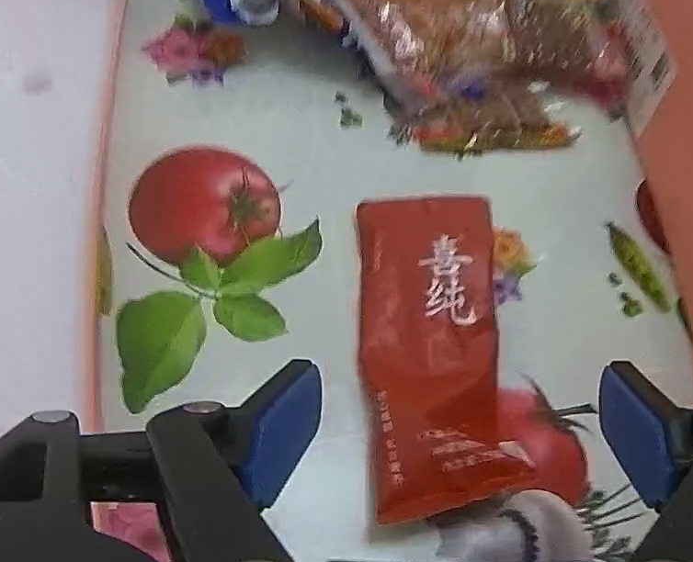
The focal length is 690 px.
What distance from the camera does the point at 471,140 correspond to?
34.9 centimetres

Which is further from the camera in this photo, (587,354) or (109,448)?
(587,354)

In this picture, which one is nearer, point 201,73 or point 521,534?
point 521,534

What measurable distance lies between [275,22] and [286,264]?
0.166 m

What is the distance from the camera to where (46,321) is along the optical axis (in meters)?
0.253

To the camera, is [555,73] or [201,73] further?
[555,73]

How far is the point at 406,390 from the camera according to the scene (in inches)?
9.97

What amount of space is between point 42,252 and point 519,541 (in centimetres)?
21.9

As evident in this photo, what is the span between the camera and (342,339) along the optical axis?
276 mm

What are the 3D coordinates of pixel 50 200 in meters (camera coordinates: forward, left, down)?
(0.283, 0.132, -0.032)

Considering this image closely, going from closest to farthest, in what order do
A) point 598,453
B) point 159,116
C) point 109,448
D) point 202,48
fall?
point 109,448 → point 598,453 → point 159,116 → point 202,48

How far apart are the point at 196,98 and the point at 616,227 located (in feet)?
0.745

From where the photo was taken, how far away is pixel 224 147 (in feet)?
1.055

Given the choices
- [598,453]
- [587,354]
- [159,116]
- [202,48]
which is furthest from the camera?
[202,48]

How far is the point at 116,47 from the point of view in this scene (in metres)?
0.314

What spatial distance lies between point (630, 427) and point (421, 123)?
0.851ft

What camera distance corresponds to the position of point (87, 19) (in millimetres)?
346

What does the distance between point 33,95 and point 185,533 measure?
0.985 feet

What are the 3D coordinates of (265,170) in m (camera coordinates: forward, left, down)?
(0.318, 0.039, -0.051)

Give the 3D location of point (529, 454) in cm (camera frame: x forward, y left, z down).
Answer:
(25.9, -7.0, 7.0)

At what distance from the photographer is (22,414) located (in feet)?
0.758

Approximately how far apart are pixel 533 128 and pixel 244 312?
7.60 inches

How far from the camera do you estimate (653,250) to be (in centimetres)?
33.4
